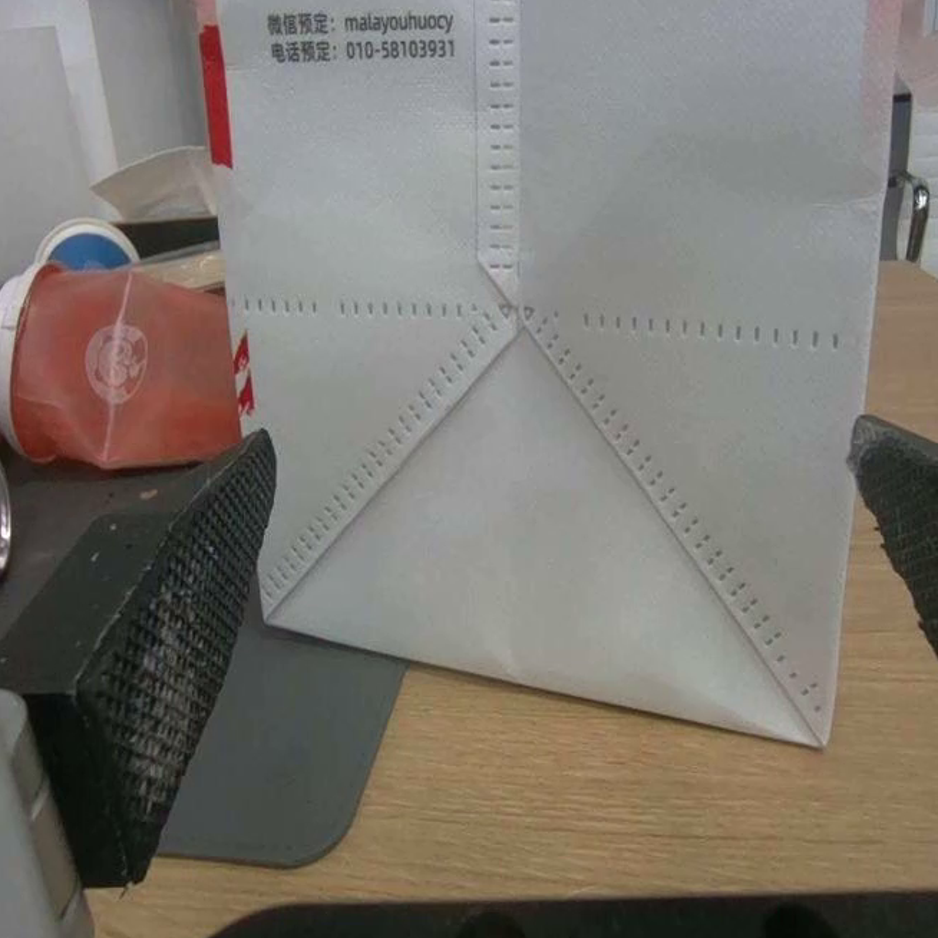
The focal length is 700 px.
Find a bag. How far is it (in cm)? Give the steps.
Position in the image: (560, 304)
Opposite edges: (233, 331), (871, 331)
Size in the image = 871 − 233 = 638 px
Real size ≈ 18.9 cm
Depth = focal length × real size ÷ size in the image = 700 × 18.9 ÷ 638 = 20.7 cm
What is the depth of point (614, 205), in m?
0.19
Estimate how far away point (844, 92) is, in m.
0.16
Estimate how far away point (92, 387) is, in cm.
38.2
